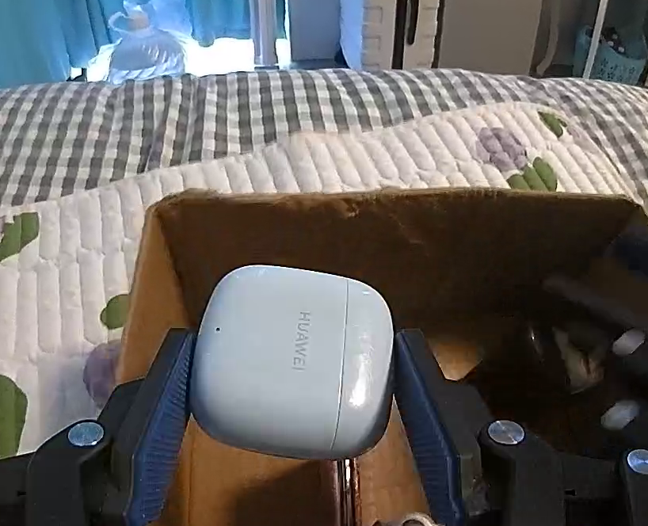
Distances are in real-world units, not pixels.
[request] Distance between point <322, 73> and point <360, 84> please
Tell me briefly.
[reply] approx 0.040 m
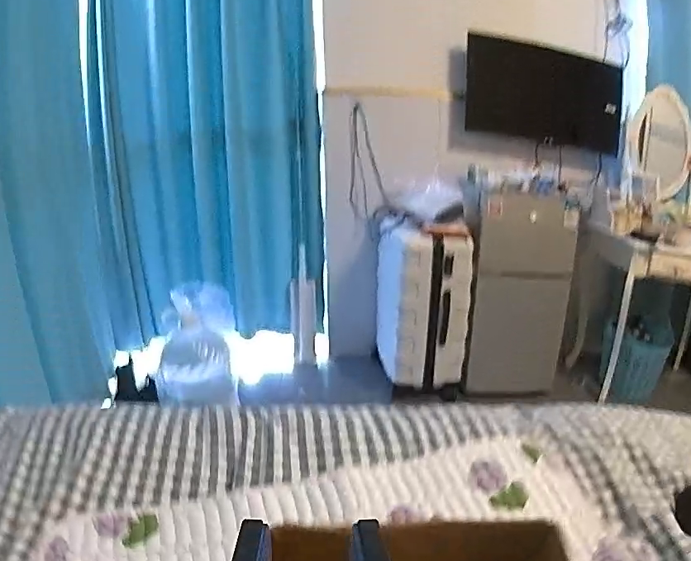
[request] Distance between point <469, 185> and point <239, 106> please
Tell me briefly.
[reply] approx 0.973 m
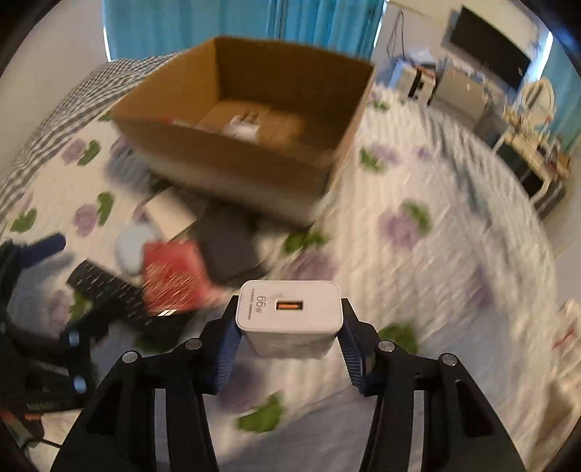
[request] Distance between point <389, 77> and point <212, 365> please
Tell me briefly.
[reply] approx 2.183 m
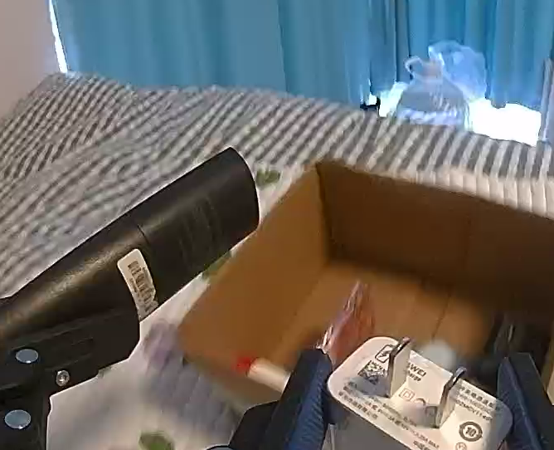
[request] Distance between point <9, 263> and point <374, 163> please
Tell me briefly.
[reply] approx 0.421 m
